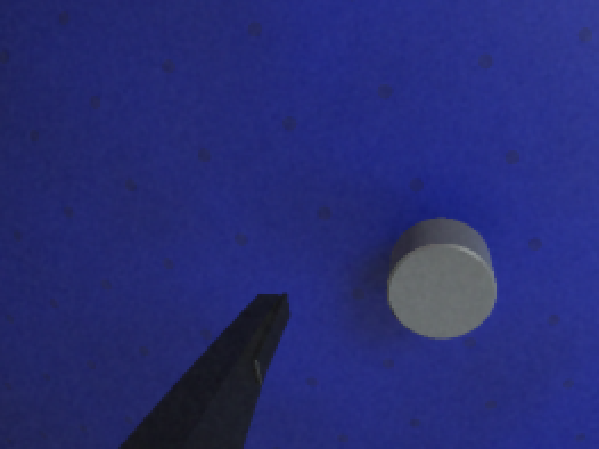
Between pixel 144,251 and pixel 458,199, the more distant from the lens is pixel 144,251.
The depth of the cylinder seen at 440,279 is 162 millimetres.
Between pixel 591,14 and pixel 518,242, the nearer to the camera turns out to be pixel 591,14.
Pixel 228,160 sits 183 millimetres from the camera.
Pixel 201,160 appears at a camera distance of 185 millimetres.
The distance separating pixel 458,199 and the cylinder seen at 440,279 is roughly 27 millimetres.
